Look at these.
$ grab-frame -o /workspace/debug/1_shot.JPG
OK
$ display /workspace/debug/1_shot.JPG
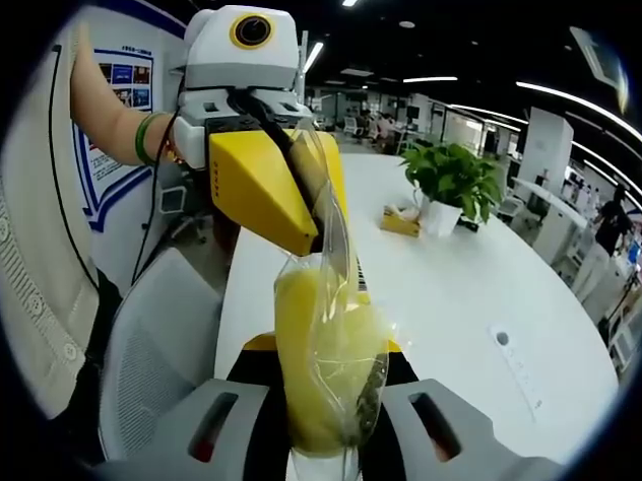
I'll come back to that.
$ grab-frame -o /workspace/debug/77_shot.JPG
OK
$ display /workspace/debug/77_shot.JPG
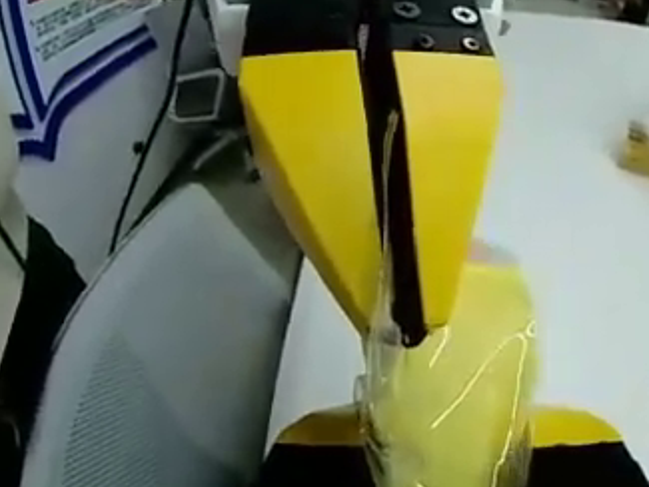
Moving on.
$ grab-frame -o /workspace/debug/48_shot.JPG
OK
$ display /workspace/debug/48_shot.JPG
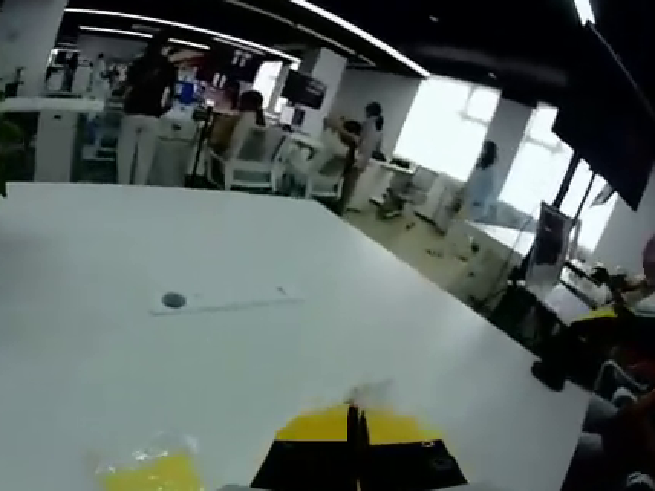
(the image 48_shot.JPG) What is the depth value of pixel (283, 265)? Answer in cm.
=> 72.2
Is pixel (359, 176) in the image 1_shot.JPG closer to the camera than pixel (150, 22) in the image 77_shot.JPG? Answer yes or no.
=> Yes
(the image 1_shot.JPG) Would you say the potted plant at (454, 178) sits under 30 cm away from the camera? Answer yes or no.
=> No
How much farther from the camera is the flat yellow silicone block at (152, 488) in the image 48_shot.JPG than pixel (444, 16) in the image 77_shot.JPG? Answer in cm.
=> 10.7
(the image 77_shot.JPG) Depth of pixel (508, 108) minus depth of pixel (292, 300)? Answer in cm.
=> 25.3
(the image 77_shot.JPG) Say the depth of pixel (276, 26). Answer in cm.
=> 7.3
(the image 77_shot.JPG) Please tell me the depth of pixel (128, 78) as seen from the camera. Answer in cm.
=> 178.3
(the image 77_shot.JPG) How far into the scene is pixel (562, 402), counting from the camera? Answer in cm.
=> 30.7
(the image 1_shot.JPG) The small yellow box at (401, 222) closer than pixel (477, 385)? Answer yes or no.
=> No
